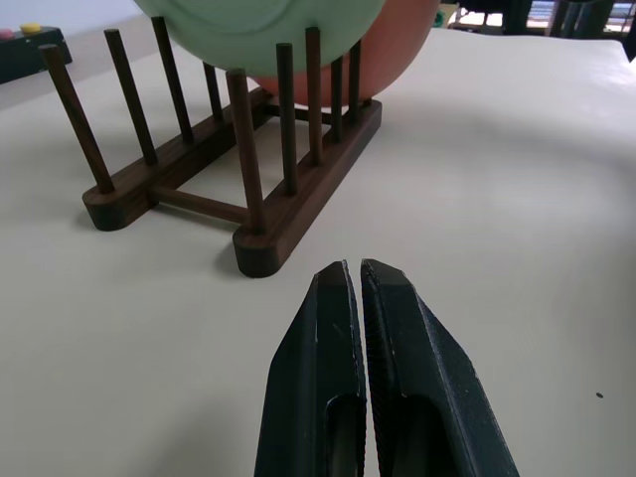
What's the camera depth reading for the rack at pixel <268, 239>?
19.4cm

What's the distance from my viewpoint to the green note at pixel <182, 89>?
not in the image

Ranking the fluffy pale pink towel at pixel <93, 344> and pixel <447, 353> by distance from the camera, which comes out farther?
fluffy pale pink towel not visible

